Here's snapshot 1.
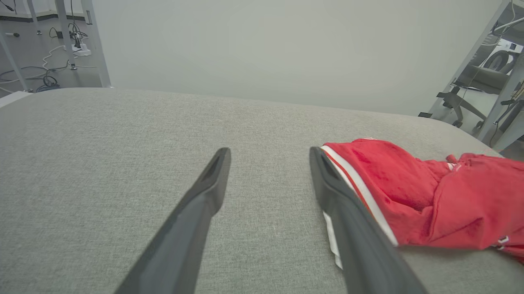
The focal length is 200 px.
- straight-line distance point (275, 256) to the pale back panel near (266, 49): 56 centimeters.
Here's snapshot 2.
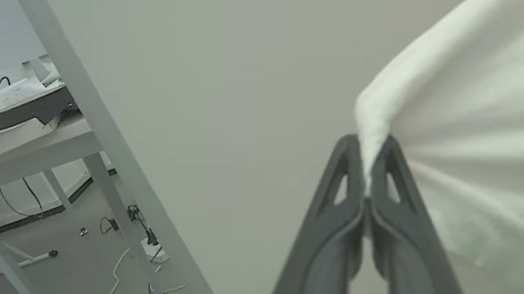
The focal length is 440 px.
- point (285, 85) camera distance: 43 centimeters.
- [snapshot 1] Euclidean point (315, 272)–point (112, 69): 73 centimeters.
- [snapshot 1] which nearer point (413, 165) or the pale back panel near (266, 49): Point (413, 165).
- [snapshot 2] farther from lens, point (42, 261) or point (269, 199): Point (42, 261).
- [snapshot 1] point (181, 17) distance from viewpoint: 53 centimeters.
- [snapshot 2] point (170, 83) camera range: 45 centimeters.
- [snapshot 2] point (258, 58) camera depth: 42 centimeters.
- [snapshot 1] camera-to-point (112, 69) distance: 59 centimeters.
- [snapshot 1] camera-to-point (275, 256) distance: 18 centimeters.
